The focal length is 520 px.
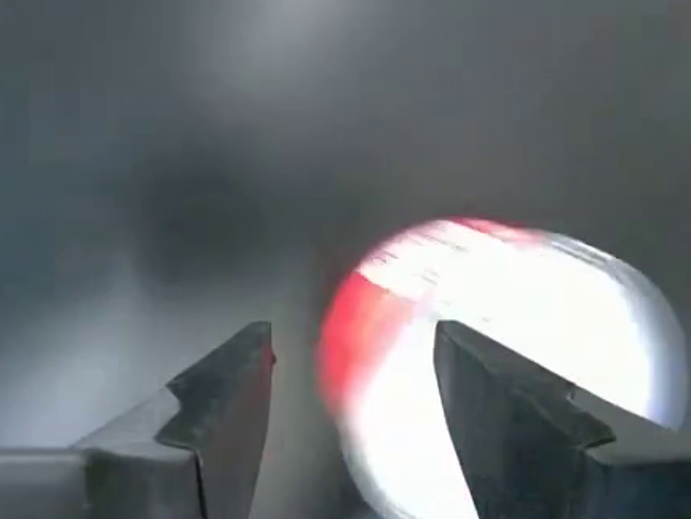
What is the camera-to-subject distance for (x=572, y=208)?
159 mm

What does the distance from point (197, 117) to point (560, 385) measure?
0.324ft

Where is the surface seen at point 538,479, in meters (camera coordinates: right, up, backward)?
(0.025, -0.029, -0.070)

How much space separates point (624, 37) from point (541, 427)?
5.10 inches

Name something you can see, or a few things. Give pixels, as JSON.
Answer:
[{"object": "red-sided can", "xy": [517, 301]}]

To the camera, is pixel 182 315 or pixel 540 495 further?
pixel 182 315

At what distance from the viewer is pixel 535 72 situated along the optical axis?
0.146 meters

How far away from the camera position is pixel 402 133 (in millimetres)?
140

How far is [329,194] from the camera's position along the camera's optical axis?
0.454 feet

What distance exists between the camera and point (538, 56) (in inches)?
5.71

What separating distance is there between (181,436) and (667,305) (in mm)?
172

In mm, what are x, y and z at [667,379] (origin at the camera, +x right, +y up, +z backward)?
(109, -41, -182)

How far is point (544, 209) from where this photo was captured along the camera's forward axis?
0.157 m

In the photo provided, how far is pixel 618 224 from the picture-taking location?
165 mm

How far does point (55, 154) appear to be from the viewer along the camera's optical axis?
118 millimetres

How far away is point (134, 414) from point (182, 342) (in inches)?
2.93

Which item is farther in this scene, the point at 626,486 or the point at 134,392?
the point at 134,392

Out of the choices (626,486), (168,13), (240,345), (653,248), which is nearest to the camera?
(626,486)
